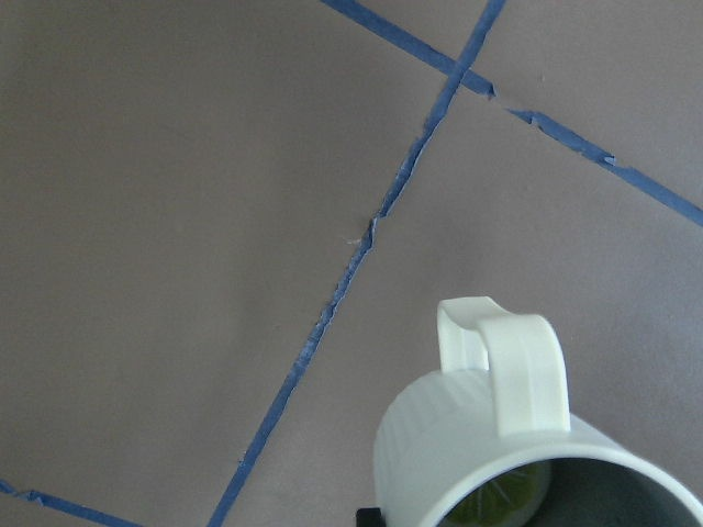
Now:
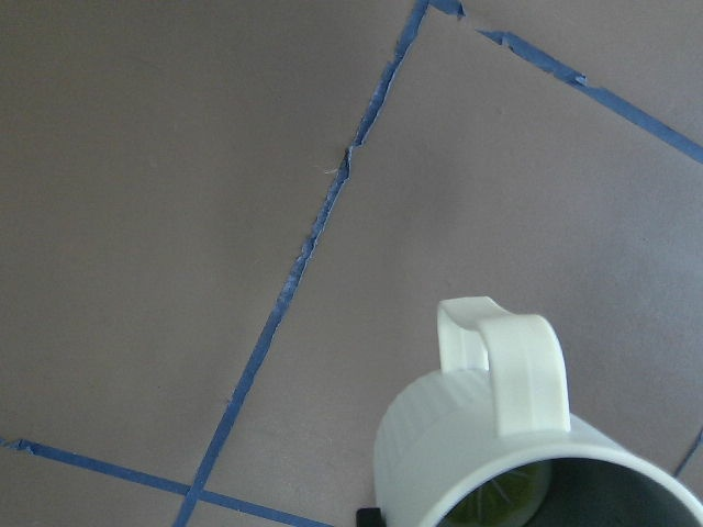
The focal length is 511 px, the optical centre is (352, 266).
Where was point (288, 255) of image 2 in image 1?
[307, 321]
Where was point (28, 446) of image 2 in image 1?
[38, 497]
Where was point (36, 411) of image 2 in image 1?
[50, 463]
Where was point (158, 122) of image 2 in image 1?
[187, 189]
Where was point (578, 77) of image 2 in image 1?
[607, 157]
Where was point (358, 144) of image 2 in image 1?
[383, 215]
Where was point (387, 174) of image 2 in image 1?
[410, 245]
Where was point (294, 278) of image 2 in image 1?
[312, 343]
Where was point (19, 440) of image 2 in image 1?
[30, 491]
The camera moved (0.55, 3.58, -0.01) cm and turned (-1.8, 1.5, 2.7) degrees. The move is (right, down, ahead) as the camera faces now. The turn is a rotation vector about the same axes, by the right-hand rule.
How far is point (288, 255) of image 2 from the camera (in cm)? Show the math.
Same point in image 1: (307, 321)
Lens distortion: small
Corrected for the turn = (307, 321) rotated by (1.8, -1.5, -2.7) degrees = (296, 307)
Shift in y = 307 - 255 = 52 px
Pixels from centre = 307 - 266 = 41 px
Depth = (focal length × move down - pixels from centre × move ahead) / shift = (511 × 3.58 - 41 × (-0.01)) / 52 = (1829.38 - (-0.41)) / 52 = 1829.79 / 52 = 35.2 cm
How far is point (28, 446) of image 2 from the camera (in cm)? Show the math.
Same point in image 1: (38, 497)
Lens distortion: small
Corrected for the turn = (38, 497) rotated by (1.8, -1.5, -2.7) degrees = (35, 496)
Shift in y = 496 - 446 = 50 px
Pixels from centre = 496 - 266 = 230 px
Depth = (focal length × move down - pixels from centre × move ahead) / shift = (511 × 3.58 - 230 × (-0.01)) / 50 = (1829.38 - (-2.3)) / 50 = 1831.68 / 50 = 36.6 cm
